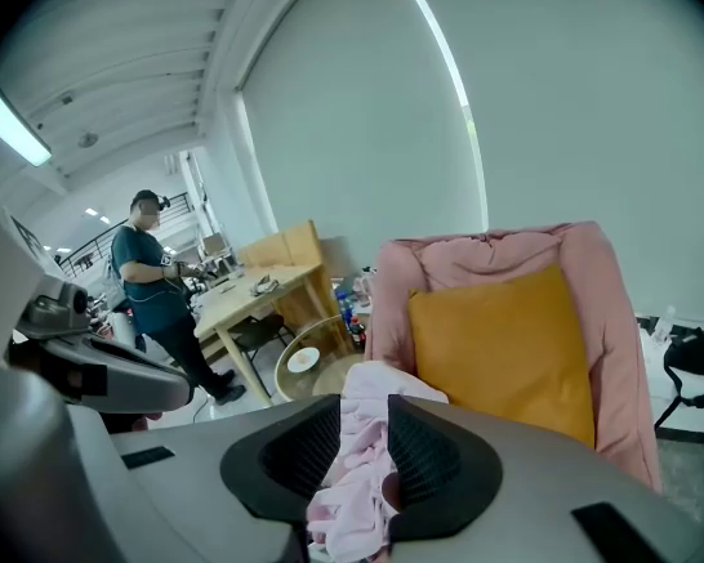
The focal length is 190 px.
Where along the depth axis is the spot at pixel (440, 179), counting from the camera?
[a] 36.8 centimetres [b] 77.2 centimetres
b
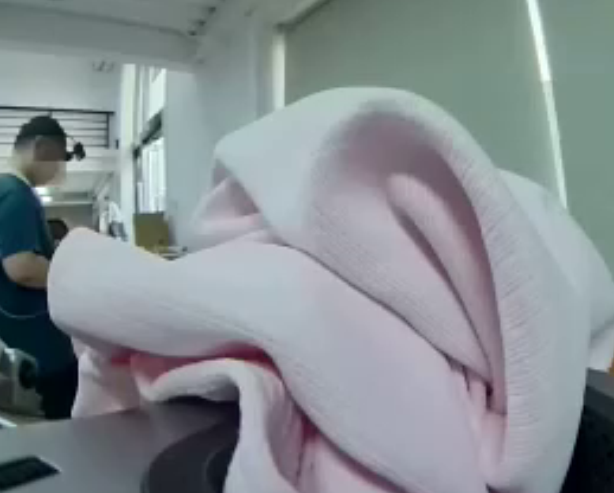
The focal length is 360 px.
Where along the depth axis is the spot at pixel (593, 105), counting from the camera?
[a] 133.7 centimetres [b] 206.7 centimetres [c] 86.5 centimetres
c
